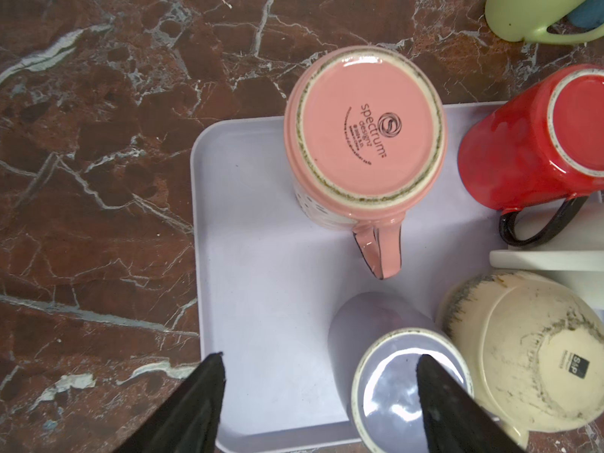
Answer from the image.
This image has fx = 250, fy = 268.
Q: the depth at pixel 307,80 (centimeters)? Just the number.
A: 12.4
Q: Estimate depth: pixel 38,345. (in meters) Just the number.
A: 0.242
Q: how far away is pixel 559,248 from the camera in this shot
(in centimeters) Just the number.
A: 17.4
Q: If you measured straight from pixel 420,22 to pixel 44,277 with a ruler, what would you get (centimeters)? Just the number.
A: 42.3
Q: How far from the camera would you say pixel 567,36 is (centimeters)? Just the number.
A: 20.0
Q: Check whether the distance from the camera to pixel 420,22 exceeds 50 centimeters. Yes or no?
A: No.
